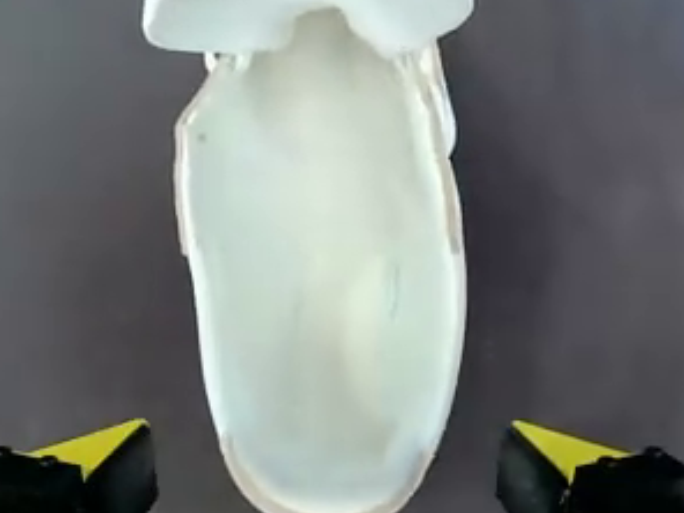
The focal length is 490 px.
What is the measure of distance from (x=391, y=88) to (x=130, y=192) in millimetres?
168

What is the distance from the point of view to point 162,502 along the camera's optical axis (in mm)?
216

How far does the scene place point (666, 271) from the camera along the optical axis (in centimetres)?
23.3

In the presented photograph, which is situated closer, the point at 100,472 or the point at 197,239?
the point at 100,472

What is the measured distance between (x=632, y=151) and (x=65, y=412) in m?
0.351

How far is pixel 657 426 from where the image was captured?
0.712 ft

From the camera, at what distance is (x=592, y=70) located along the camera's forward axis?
10.07 inches

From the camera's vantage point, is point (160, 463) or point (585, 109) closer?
point (160, 463)

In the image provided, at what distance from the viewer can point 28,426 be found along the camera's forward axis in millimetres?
223

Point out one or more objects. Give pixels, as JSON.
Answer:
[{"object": "shoe", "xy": [315, 211]}]

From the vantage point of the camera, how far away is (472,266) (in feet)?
0.774

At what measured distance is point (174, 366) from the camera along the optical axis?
229mm

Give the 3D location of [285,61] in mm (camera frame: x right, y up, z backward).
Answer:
(-17, 59, -139)

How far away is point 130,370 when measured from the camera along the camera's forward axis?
0.751 feet

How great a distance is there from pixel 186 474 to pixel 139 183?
0.155m

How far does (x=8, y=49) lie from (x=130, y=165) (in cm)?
16.0

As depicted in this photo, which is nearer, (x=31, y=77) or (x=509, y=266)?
(x=509, y=266)

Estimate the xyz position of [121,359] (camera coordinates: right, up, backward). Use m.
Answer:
(-0.113, -0.054, -0.230)
